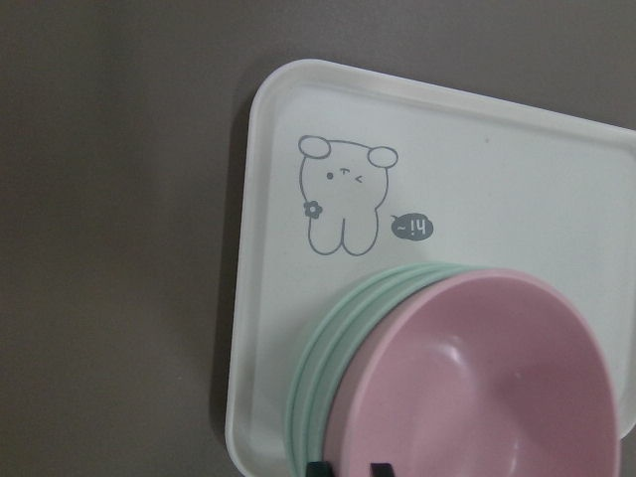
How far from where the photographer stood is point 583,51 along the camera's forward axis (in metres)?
0.31

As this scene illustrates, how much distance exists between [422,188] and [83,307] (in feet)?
0.62

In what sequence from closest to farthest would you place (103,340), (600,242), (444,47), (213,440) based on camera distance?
(103,340) < (213,440) < (444,47) < (600,242)

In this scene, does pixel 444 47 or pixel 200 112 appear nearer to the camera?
pixel 200 112

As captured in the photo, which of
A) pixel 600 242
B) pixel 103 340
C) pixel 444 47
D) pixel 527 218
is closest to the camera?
pixel 103 340

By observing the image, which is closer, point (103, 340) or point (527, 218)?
point (103, 340)

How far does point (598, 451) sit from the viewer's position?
0.21 meters

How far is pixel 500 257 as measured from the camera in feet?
0.97

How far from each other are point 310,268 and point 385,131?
0.289 ft

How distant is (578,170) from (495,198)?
0.239 ft

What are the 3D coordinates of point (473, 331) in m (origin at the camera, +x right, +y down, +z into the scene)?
(0.080, 0.047, 0.238)

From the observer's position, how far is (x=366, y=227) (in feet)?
0.85

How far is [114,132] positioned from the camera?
213 millimetres

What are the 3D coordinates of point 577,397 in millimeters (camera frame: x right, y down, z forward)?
(127, 77, 224)

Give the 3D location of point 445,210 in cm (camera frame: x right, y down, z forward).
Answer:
(7.7, -1.8, 27.8)

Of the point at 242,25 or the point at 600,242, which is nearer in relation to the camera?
the point at 242,25

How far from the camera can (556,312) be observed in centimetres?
22.6

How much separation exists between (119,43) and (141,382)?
0.16m

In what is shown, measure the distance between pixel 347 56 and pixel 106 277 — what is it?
0.552ft

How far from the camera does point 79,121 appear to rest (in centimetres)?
20.8

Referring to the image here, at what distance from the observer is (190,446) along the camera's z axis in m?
0.23

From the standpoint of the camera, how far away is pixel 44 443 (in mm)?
211

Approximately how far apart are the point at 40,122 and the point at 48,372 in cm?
11.2
